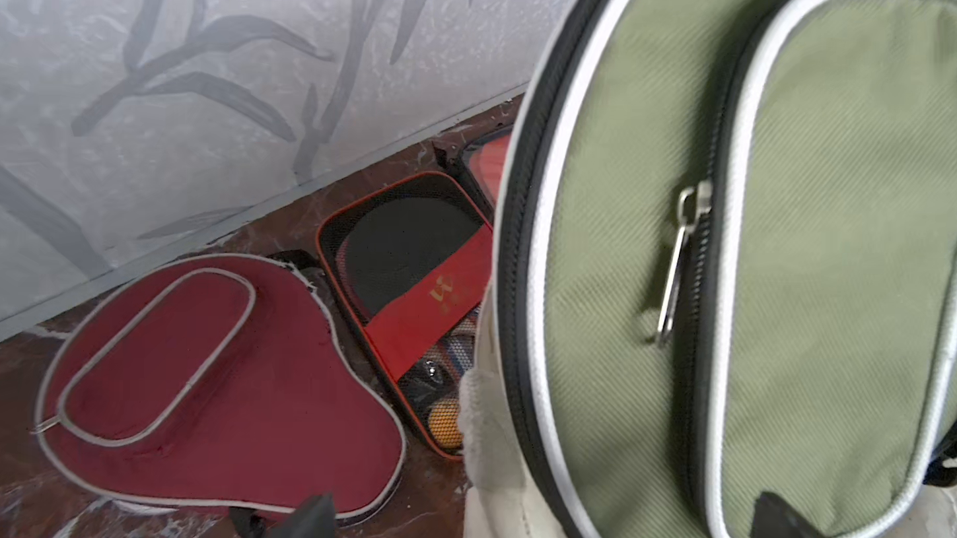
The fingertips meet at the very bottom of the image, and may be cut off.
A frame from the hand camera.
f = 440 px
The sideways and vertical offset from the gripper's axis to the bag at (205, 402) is 26.9 cm left and 16.2 cm down.
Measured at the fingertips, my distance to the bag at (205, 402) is 37.6 cm.
